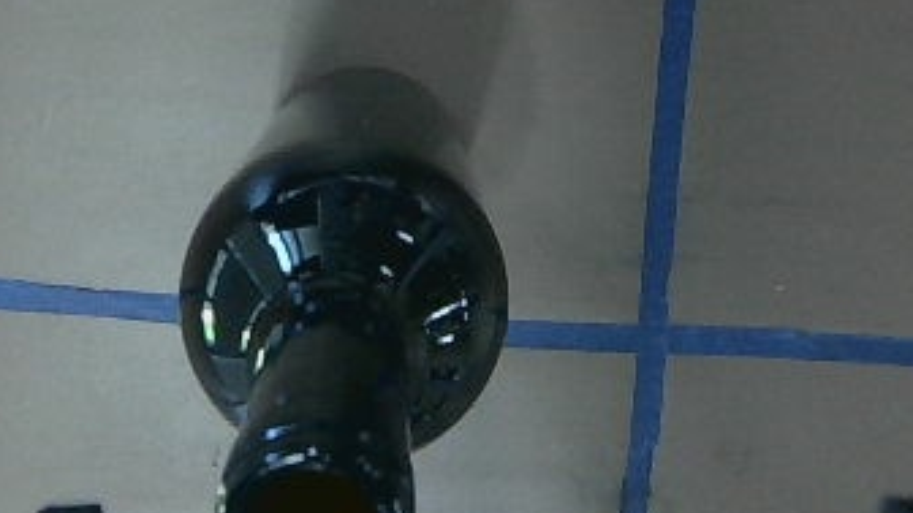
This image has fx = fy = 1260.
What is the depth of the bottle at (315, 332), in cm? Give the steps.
Actual size: about 6.6 cm
Opposite edges: (183, 271), (468, 404)
Size in the image = sqrt((468 - 183)^2 + (404 - 271)^2) = 315 px
Depth = focal length * actual size / size in the image = 1260 * 6.6 / 315 = 26.4 cm
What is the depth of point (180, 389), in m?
0.430
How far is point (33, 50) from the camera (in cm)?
41.5
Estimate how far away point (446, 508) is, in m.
0.436
